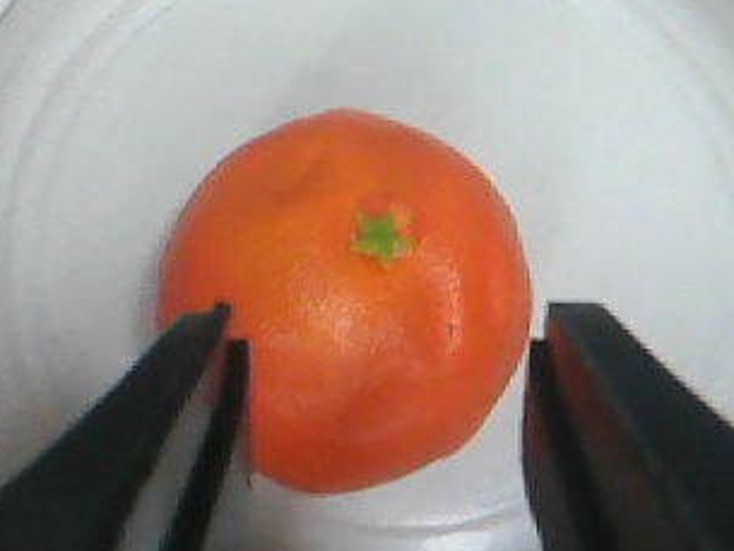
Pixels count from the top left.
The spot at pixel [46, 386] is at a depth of 10 in.
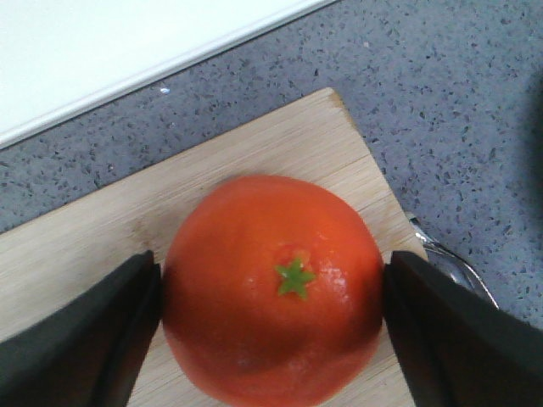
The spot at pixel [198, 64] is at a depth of 7 in.
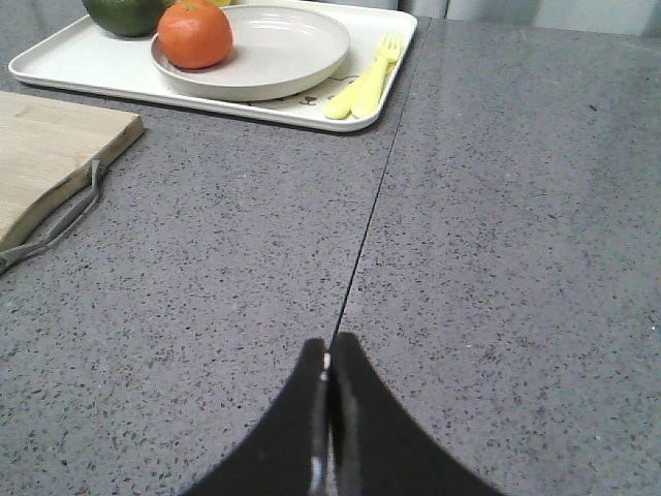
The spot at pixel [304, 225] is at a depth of 14 in.
